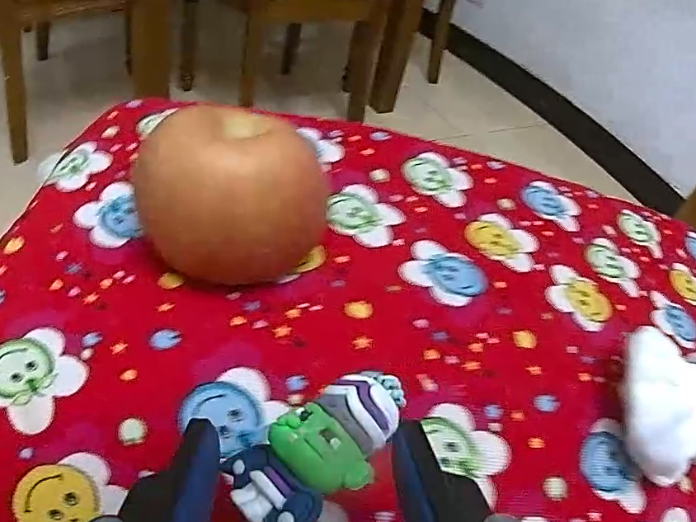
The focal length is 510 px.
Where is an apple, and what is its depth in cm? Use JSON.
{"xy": [231, 195], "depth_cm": 16.4}
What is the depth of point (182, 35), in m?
1.216
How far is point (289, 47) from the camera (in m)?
1.493
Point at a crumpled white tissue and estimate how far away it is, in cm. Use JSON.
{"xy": [676, 414], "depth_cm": 15.2}
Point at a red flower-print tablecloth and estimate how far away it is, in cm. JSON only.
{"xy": [482, 319], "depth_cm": 20.5}
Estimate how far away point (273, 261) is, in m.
0.184
